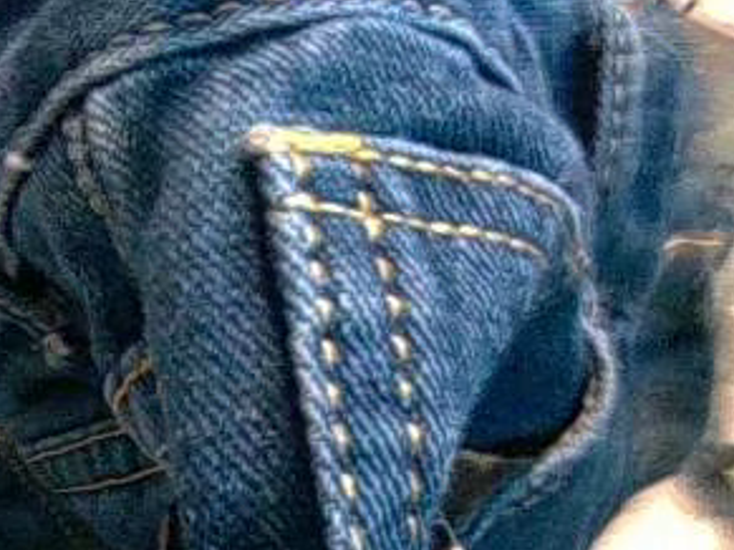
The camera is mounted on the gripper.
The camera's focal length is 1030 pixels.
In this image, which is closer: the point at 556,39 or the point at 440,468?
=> Between the point at 556,39 and the point at 440,468, the one that comes first in depth is the point at 440,468.
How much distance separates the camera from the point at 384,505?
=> The point at 384,505 sits 7.1 cm from the camera.
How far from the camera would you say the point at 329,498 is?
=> Looking through the camera, the point at 329,498 is about 6.9 cm away.
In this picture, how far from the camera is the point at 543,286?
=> The distance between the camera and the point at 543,286 comes out to 9.6 cm.
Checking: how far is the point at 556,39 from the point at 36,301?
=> Taking depth into account, the point at 556,39 and the point at 36,301 are 7.6 cm apart.
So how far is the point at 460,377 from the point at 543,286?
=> The 3D distance between the point at 460,377 and the point at 543,286 comes to 2.0 cm.
